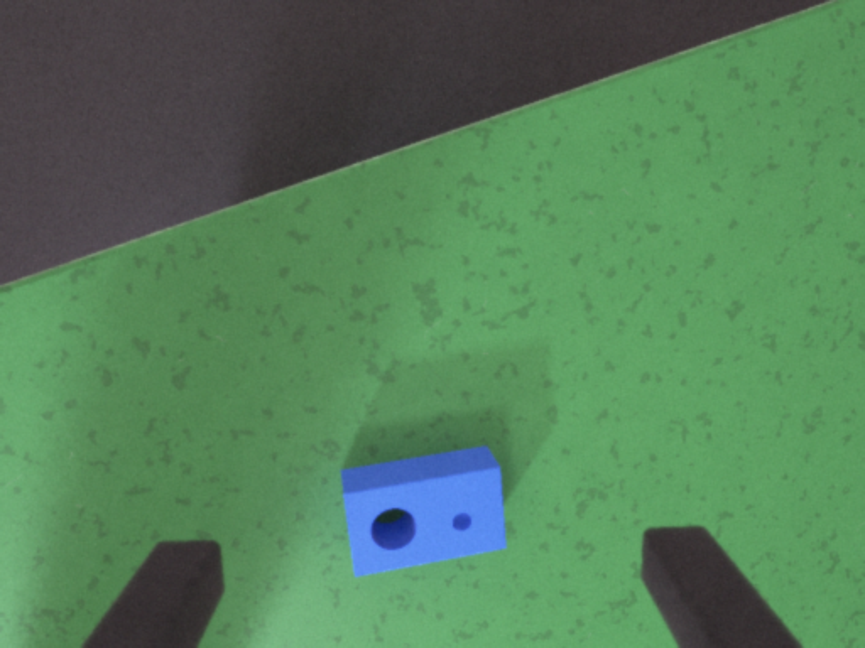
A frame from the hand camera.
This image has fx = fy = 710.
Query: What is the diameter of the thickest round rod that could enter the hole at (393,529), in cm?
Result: 2.1
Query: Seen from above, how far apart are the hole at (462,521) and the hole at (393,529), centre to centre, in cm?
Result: 3.1
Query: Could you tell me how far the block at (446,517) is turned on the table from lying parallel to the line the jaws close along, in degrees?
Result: 4
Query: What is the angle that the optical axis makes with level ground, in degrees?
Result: 73
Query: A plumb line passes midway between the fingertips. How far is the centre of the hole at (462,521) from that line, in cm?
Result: 10.0
